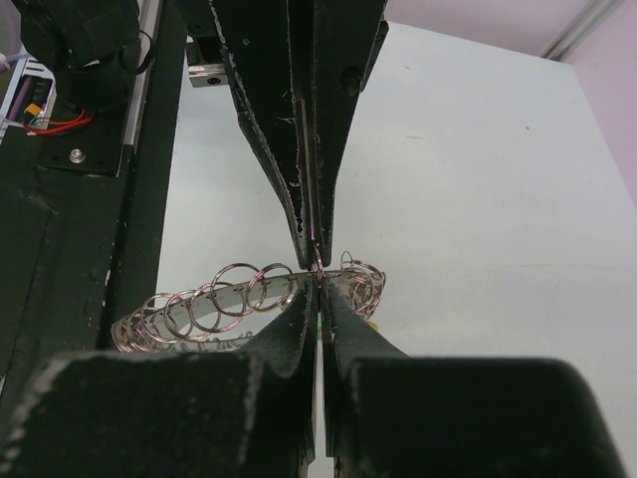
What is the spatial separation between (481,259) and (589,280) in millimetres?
171

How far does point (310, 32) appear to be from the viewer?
0.118 m

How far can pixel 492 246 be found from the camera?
19.86 inches

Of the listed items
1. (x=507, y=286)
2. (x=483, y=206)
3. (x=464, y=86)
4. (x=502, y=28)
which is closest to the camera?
(x=507, y=286)

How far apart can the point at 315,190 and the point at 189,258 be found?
27.2 cm

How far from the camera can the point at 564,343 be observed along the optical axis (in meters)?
0.473

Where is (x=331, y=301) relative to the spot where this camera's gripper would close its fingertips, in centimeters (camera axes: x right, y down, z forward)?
(0.4, 0.1, -3.4)

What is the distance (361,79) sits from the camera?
12.9cm

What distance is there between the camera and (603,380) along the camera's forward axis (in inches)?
18.28

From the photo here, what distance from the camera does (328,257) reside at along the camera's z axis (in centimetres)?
17.3

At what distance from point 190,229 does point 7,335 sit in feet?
0.571

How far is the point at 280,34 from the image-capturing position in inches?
4.49

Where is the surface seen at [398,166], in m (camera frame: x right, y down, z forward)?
(0.100, -0.099, 0.515)

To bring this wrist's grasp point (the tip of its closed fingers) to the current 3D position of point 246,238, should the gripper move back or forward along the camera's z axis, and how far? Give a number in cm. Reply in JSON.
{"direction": "forward", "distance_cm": 26.3}

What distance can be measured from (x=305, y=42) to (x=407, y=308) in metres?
0.356

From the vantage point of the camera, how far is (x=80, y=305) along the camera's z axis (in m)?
0.341

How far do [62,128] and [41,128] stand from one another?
0.070ft

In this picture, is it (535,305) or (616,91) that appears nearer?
(535,305)

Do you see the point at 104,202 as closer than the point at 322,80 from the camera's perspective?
No

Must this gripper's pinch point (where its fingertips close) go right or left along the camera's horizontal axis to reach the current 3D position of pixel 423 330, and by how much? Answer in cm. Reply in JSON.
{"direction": "right", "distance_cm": 11.2}

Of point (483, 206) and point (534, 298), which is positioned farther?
point (483, 206)

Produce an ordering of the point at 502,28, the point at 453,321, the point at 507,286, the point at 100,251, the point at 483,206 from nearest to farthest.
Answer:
the point at 100,251 < the point at 453,321 < the point at 507,286 < the point at 483,206 < the point at 502,28

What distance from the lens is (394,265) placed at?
0.452 metres

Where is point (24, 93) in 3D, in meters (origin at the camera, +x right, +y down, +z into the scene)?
(-0.317, -0.158, 0.409)

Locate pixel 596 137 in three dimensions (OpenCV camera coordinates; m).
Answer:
(0.473, -0.179, 0.665)

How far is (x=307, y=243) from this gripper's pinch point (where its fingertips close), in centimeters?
2.3

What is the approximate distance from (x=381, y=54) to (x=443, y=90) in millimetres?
111
